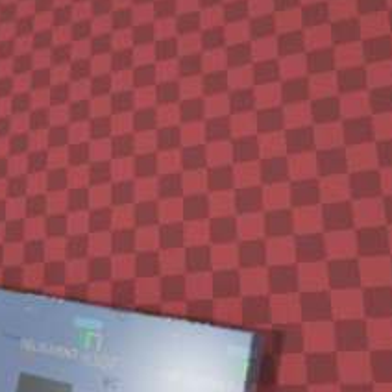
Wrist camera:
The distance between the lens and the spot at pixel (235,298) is 8.6 in.
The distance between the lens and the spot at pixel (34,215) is 10.4 in.
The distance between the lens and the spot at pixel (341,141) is 9.0 in.
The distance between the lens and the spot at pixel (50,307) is 8.4 in.
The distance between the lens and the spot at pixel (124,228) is 9.7 in.
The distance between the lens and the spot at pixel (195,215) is 9.4 in.
